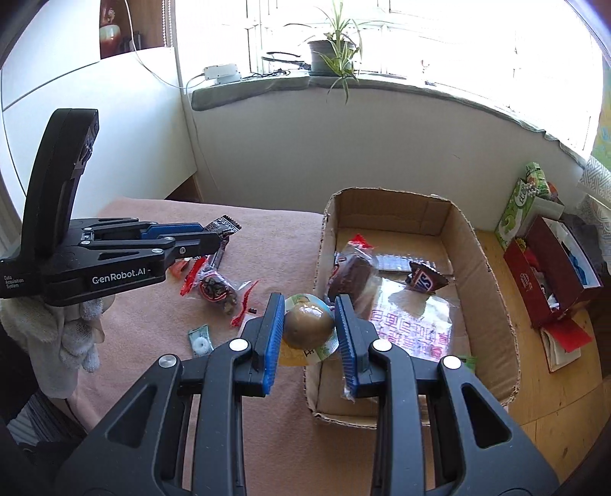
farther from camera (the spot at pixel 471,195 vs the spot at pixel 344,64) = The spot at pixel 471,195
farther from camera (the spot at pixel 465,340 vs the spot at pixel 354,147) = The spot at pixel 354,147
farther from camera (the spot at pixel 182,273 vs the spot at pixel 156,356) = The spot at pixel 182,273
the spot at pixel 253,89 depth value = 0.589m
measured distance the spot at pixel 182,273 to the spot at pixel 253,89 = 0.587m
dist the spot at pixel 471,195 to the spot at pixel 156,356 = 0.888m
